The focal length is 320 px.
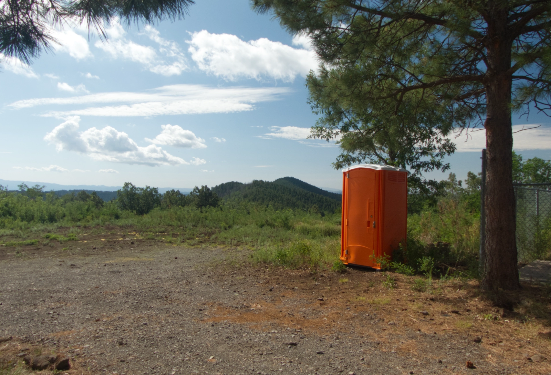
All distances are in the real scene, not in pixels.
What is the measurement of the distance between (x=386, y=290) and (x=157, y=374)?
3597mm

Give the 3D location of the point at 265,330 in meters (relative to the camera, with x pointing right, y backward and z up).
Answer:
(-0.11, -3.44, -1.52)

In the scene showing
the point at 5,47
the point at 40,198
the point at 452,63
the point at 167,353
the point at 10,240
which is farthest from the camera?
the point at 40,198

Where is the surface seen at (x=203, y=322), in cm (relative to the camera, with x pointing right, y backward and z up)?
(-81, -364, -153)

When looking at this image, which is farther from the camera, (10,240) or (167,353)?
(10,240)

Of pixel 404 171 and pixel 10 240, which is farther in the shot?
pixel 10 240

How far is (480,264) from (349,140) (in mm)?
3182

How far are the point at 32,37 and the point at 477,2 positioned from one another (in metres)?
5.50

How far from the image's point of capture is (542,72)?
4.00 meters

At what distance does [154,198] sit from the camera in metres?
20.9

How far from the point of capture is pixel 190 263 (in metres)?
7.19

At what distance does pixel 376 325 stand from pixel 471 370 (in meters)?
1.07

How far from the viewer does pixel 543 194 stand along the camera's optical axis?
23.1ft

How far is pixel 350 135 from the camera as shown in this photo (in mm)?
6648

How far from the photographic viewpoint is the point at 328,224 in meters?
13.4

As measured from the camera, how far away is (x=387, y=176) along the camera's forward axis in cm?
618

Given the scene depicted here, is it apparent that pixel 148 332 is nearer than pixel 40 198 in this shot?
Yes

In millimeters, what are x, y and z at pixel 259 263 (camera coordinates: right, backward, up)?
(-340, -6902, -1626)

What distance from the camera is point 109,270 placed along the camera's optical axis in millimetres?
6426

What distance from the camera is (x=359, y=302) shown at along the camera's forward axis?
4395 mm

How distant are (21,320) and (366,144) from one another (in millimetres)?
6005

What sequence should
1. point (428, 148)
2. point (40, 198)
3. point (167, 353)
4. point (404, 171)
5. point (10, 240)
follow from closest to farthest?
1. point (167, 353)
2. point (404, 171)
3. point (10, 240)
4. point (428, 148)
5. point (40, 198)

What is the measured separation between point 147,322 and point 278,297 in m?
1.83
